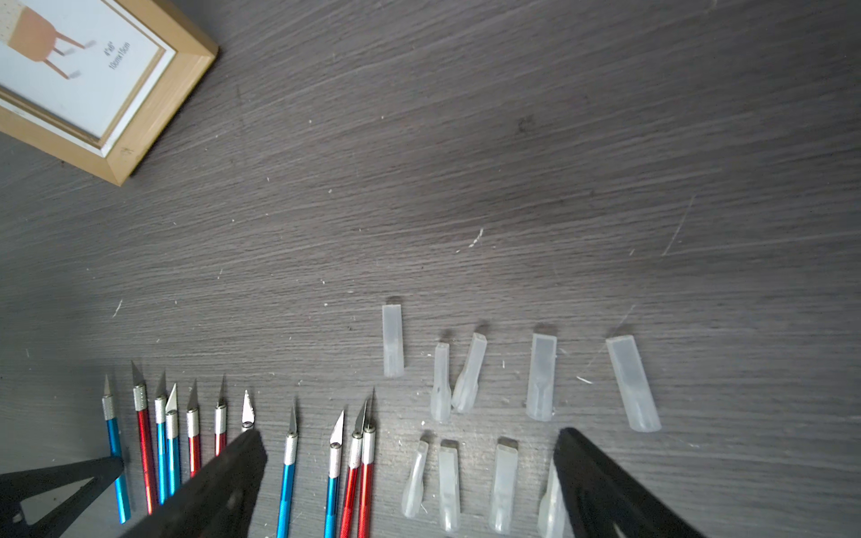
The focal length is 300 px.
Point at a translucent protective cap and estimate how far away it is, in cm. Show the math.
Location: (542, 366)
Edges: (538, 420), (545, 334)
Apparent size = sqrt((545 - 538)**2 + (420 - 334)**2) = 86 px
Real size ~ 4.3 cm
Distance from the camera = focal length * real size / apparent size = 300 * 4.3 / 86 = 15.0 cm
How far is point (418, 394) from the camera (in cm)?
19.3
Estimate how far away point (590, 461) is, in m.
0.078
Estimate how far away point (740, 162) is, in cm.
13.3
